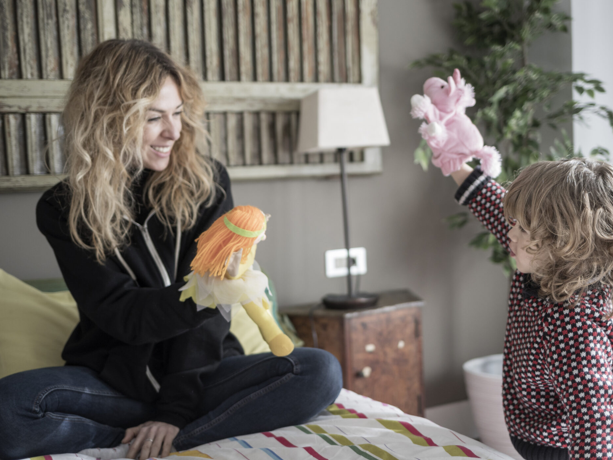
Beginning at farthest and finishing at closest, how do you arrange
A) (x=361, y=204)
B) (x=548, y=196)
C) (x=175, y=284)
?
(x=361, y=204), (x=175, y=284), (x=548, y=196)

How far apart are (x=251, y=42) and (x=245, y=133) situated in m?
0.32

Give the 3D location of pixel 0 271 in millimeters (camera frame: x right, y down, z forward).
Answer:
(-849, 114, 1867)

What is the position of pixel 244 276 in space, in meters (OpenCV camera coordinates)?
(-0.12, 0.09, 1.22)

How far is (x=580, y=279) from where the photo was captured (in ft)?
3.53

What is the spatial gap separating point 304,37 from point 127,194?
1064 mm

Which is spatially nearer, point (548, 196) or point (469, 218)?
point (548, 196)

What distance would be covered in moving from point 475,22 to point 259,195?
3.44 feet

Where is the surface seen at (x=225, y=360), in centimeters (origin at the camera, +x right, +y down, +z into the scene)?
(-19, 31, 154)

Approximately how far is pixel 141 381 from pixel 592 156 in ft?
5.38

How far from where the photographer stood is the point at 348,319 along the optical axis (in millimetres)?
2065

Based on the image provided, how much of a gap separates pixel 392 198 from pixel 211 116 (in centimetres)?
76

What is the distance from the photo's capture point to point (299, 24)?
2331 millimetres

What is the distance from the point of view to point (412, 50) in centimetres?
250

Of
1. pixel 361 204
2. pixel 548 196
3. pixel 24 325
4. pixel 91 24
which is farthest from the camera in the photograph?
pixel 361 204

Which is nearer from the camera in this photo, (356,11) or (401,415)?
(401,415)

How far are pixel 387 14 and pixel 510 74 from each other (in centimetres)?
55

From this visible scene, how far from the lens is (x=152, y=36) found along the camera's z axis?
7.09ft

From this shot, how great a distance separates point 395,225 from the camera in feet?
8.28

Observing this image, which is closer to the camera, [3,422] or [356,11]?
[3,422]

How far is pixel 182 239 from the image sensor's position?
1.57 m

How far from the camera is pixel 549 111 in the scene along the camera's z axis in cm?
247

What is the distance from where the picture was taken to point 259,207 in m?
2.36
